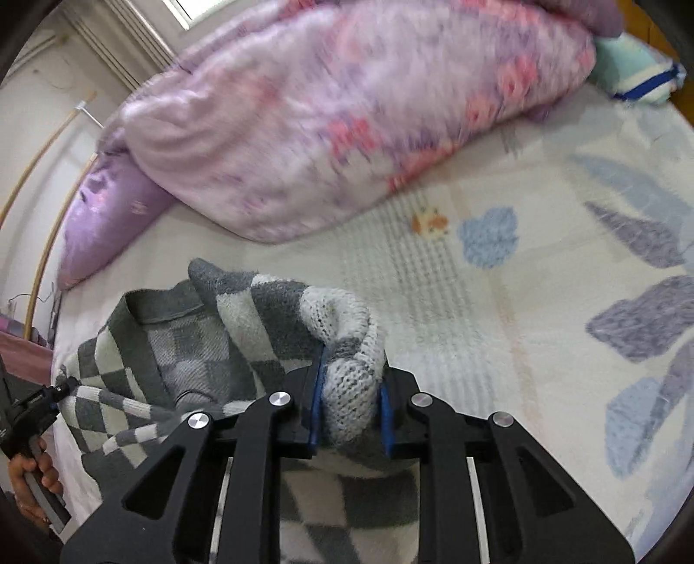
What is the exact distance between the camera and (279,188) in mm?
312

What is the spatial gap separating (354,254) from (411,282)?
7.3cm

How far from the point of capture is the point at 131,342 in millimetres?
264

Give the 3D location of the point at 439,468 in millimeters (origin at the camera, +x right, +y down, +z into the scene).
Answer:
(22, 45, 50)

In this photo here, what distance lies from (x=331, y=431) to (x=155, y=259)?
0.545 meters

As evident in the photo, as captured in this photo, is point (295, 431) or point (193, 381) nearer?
point (295, 431)

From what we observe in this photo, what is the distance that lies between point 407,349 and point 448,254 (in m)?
0.107

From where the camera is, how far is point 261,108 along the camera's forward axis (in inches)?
12.74

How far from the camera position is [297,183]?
29.7 cm

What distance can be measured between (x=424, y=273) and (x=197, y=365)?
26.7 centimetres

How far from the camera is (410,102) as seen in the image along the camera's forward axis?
0.239 m

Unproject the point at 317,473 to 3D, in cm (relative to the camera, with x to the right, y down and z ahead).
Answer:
(-2.8, 17.5, 19.7)

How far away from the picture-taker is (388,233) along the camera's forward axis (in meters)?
0.297

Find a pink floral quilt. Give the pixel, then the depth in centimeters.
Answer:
(347, 108), 26.8 centimeters

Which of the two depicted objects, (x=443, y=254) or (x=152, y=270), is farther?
(x=152, y=270)

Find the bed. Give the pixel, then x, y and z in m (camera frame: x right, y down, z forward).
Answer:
(498,303), at (0.147, 0.021, 0.231)

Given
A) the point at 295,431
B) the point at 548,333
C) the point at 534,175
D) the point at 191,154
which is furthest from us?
the point at 191,154

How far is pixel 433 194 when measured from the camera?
29.9 cm

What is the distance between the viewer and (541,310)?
21.2cm
